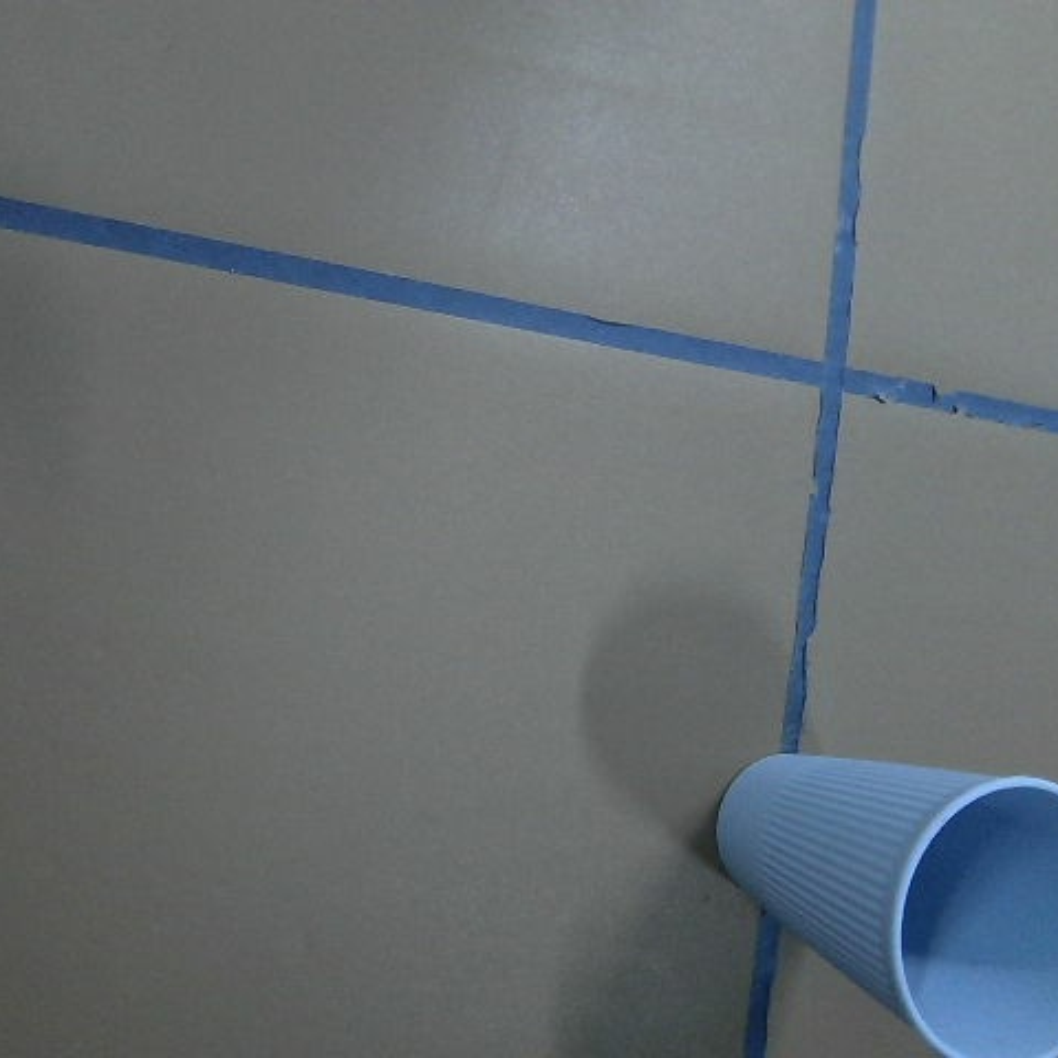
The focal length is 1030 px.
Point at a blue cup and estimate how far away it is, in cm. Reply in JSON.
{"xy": [931, 880], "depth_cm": 35.4}
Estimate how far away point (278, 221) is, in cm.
34.8
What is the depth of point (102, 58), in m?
0.336
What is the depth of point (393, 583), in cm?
35.6
